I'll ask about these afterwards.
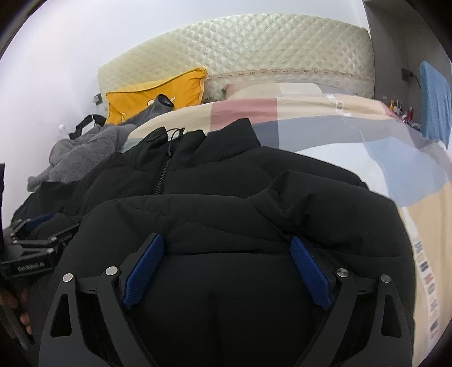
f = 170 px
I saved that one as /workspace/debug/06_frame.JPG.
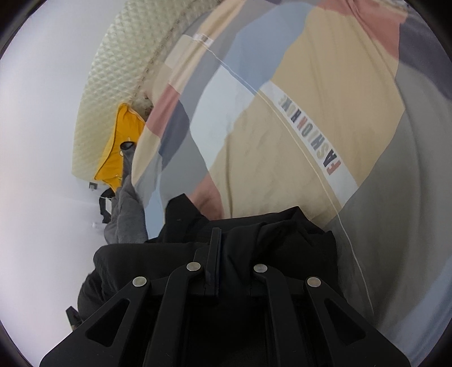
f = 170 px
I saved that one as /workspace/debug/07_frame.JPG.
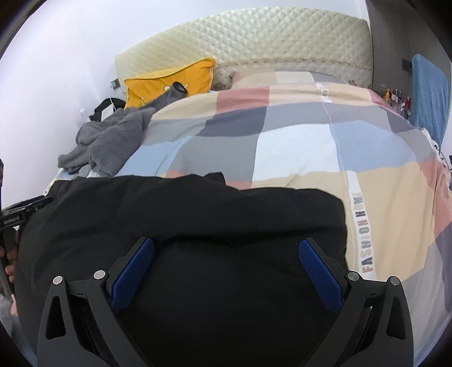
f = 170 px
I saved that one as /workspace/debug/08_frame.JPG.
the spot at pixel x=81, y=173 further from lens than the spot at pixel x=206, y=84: no
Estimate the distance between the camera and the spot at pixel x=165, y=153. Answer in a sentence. In camera coordinates, the spot at pixel x=165, y=153 has a depth of 442 mm.
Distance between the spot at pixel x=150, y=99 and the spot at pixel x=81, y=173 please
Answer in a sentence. The spot at pixel x=150, y=99 and the spot at pixel x=81, y=173 sit about 601 mm from each other.
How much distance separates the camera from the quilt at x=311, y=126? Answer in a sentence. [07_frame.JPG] The distance between the lens and the quilt at x=311, y=126 is 193 mm.
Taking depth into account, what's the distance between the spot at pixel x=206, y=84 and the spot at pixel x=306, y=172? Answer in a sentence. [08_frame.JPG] Taking depth into account, the spot at pixel x=206, y=84 and the spot at pixel x=306, y=172 are 752 mm apart.
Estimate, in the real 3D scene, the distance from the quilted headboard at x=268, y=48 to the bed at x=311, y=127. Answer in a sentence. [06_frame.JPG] A straight line from the quilted headboard at x=268, y=48 to the bed at x=311, y=127 would be 618 mm long.
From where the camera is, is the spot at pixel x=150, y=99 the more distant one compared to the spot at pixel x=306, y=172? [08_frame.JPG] yes
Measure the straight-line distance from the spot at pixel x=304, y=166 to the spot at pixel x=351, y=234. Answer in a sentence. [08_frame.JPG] A string stretched from the spot at pixel x=304, y=166 to the spot at pixel x=351, y=234 would measure 157 mm.
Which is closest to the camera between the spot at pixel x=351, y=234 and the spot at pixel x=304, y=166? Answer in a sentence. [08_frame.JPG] Weighing the spot at pixel x=351, y=234 against the spot at pixel x=304, y=166 for camera distance, the nearer is the spot at pixel x=351, y=234.
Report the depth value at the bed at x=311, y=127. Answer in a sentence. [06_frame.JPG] In camera coordinates, the bed at x=311, y=127 has a depth of 335 mm.
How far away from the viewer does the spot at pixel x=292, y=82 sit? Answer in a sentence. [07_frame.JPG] The distance from the camera to the spot at pixel x=292, y=82 is 221 mm.
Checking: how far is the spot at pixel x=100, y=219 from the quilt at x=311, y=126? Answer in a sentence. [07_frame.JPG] A string stretched from the spot at pixel x=100, y=219 to the quilt at x=311, y=126 would measure 1940 mm.
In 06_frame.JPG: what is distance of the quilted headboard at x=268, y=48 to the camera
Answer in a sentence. In camera coordinates, the quilted headboard at x=268, y=48 has a depth of 622 mm.
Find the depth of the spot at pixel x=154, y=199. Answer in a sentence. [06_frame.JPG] The depth at the spot at pixel x=154, y=199 is 129 mm.
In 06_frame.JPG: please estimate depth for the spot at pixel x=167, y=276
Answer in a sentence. The camera sees the spot at pixel x=167, y=276 at a depth of 90 mm.
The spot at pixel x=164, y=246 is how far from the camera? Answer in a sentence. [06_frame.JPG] The spot at pixel x=164, y=246 has a depth from the camera of 111 mm.
